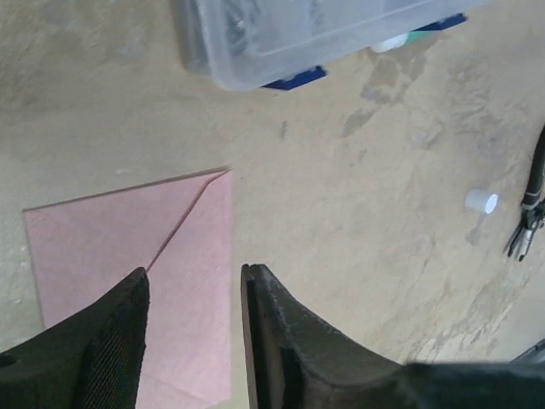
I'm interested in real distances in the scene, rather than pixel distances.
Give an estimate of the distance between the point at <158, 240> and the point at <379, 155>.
181 mm

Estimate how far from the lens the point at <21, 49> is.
166 mm

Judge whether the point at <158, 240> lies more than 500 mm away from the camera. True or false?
false

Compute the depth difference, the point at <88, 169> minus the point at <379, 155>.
-138 mm

